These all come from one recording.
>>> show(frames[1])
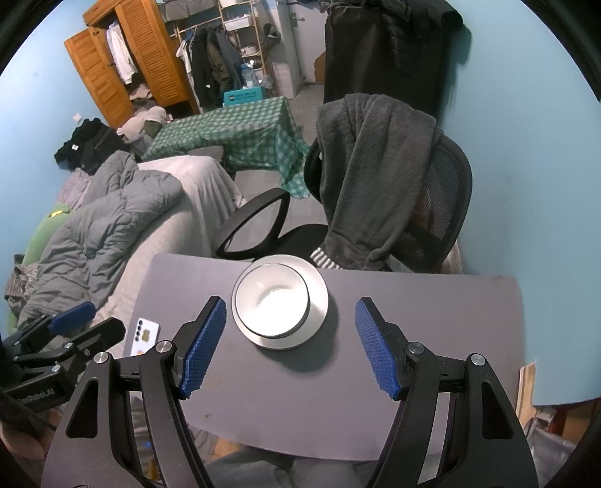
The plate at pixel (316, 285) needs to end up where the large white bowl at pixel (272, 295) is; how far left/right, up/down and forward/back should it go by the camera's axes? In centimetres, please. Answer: 7.0 centimeters to the left; 0.9 centimeters down; 3.7 centimeters back
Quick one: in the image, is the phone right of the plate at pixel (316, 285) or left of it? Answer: left
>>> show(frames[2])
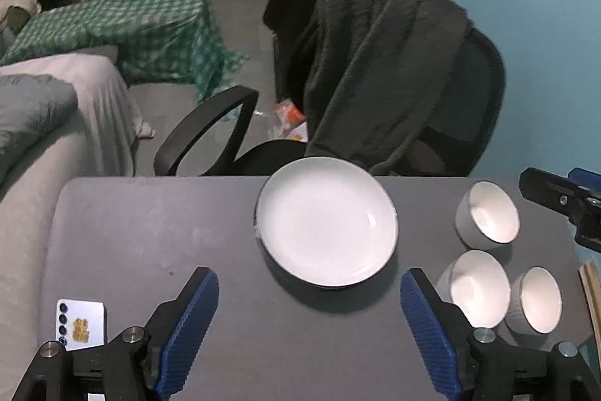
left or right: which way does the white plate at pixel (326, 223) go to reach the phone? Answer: left
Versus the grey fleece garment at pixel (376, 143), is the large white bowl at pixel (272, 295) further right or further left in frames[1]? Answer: left
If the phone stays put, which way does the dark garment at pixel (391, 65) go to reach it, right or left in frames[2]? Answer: left
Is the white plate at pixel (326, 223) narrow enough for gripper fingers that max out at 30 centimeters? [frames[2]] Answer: yes
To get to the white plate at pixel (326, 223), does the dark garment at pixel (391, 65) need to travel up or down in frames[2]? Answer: down
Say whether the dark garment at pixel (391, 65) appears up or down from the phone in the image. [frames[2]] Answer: up
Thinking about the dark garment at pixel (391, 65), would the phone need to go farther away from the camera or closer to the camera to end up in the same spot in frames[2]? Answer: farther
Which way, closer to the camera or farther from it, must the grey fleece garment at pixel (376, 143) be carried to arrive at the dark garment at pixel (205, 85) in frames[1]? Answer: farther
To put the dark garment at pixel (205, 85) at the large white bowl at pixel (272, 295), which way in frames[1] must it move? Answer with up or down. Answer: down
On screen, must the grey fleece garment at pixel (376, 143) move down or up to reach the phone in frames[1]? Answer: down
